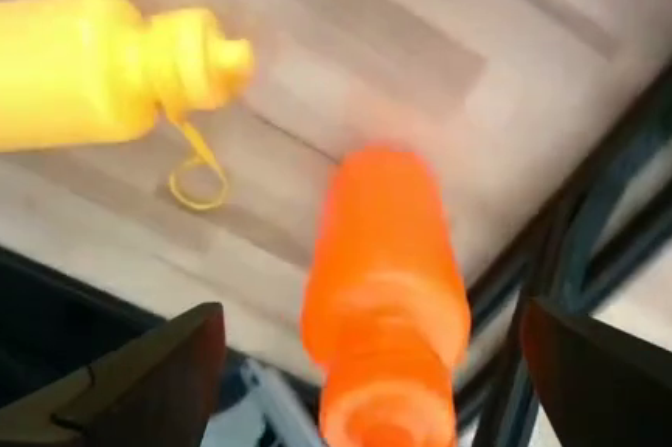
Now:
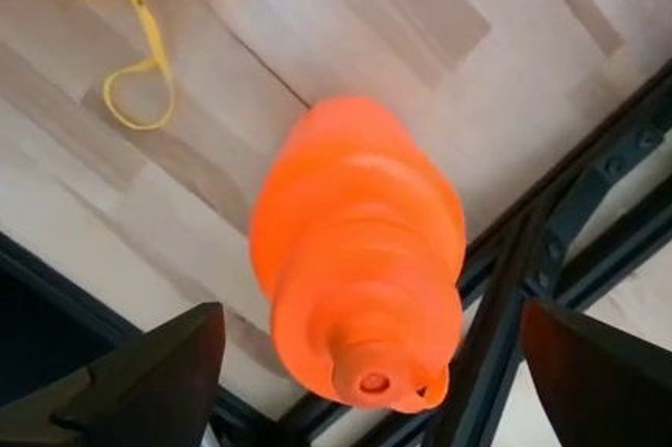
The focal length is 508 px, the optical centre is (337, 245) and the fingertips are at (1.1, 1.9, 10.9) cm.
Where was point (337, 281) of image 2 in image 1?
[364, 406]
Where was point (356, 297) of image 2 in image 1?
[379, 417]
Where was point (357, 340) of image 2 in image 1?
out of view
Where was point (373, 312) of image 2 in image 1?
[390, 428]
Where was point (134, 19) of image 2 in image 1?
[179, 132]
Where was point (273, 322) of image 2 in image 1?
[323, 422]
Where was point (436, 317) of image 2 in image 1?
[437, 419]
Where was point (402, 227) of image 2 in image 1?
[411, 356]
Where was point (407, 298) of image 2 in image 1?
[415, 415]
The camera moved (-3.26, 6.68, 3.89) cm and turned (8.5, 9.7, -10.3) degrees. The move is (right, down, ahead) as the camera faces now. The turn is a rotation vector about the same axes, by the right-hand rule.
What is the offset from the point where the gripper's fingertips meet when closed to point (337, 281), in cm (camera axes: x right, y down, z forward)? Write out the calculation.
Same point in image 1: (364, 406)
Lens distortion: small
With the camera's turn undone = (364, 406) rotated by (-8.5, -9.7, 10.3) degrees = (238, 490)
Parallax in y = 490 - 281 = 209 px
Pixels from centre = 490 - 245 = 245 px
Depth = (focal length · move down - pixels from centre · move ahead) / parallax = (508 · 6.68 - 245 · 3.89) / 209 = (3393.44 - 953.05) / 209 = 2440.39 / 209 = 11.7 cm
Right of the camera = (x - centre x) · depth / focal length = (337 - 337) · 11.7 / 508 = 0.0 cm
Down from the camera = (y - centre y) · depth / focal length = (281 - 245) · 11.7 / 508 = 0.8 cm
Offset = (right, down, depth) - fingertips = (0.0, 0.8, 11.7) - (1.1, 1.9, 10.9) = (-1.1, -1.1, 0.8) cm
Between the fingers? maybe
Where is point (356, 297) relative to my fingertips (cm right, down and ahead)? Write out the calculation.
Same point in image 1: (379, 417)
Lens distortion: small
With the camera's turn undone = (379, 417) rotated by (-8.5, -9.7, 10.3) degrees = (252, 504)
Parallax in y = 504 - 297 = 207 px
Pixels from centre = 504 - 245 = 259 px
Depth = (focal length · move down - pixels from centre · move ahead) / parallax = (508 · 6.68 - 259 · 3.89) / 207 = (3393.44 - 1007.51) / 207 = 2385.93 / 207 = 11.5 cm
Right of the camera = (x - centre x) · depth / focal length = (356 - 337) · 11.5 / 508 = 0.4 cm
Down from the camera = (y - centre y) · depth / focal length = (297 - 245) · 11.5 / 508 = 1.2 cm
Offset = (right, down, depth) - fingertips = (0.4, 1.2, 11.5) - (1.1, 1.9, 10.9) = (-0.7, -0.7, 0.6) cm
Between the fingers? maybe
